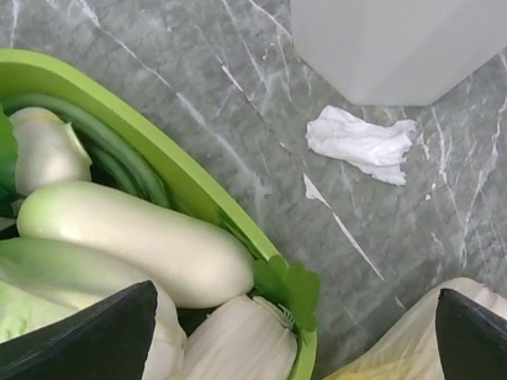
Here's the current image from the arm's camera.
Would moving the gripper 0.35 metres in its pointing direction leave it still before the green bowl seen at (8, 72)? Answer: no
what sideways move puts the gripper in line with the green bowl? Answer: left 0.17 metres
